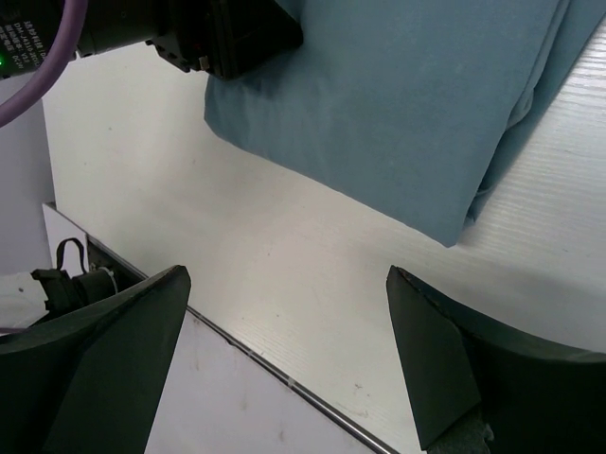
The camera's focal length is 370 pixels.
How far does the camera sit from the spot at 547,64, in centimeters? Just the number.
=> 20.3
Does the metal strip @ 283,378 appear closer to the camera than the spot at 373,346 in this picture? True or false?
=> False.
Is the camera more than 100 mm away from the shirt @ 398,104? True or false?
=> True.
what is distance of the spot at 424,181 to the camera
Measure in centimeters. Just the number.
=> 24.7
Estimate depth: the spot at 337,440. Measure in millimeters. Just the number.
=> 383
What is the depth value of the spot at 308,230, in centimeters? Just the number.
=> 34.7
